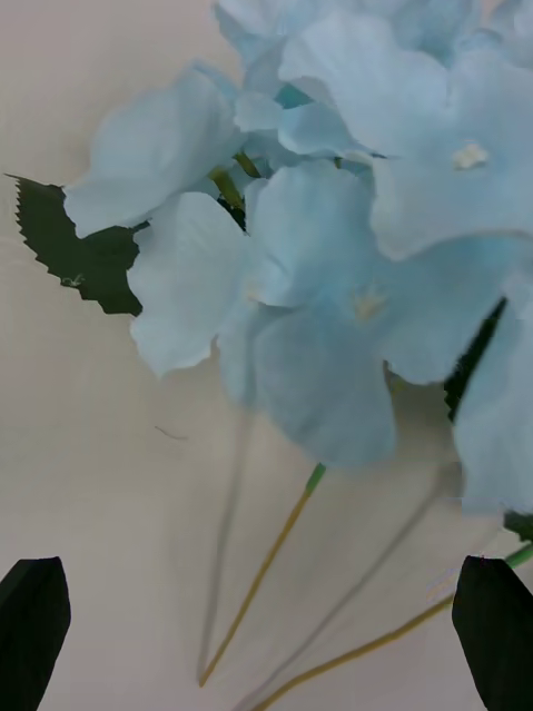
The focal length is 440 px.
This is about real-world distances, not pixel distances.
[request] How long would a straight line from the spot at pixel (403,535) to the spot at pixel (92,575) be? A rough figure will do.
[reply] 148 millimetres
[request] Does the camera see the spot at pixel (35,272) at a greater distance than the spot at pixel (403,535)? (Y/N)
[reply] N
[request] If you stretched a string from the spot at pixel (296,361) straight to the spot at pixel (35,272), how long would it be? A rough figure will do.
[reply] 136 millimetres
[request] Does the spot at pixel (171,278) lie farther from the camera than the spot at pixel (55,520)? (Y/N)
[reply] N
[request] camera to the spot at pixel (19,687) longer than camera to the spot at pixel (92,575)? (Y/N)
[reply] N
[request] Please tell me the depth of the spot at pixel (296,361) as seen from the camera. A rough figure will do.
[reply] 80 millimetres
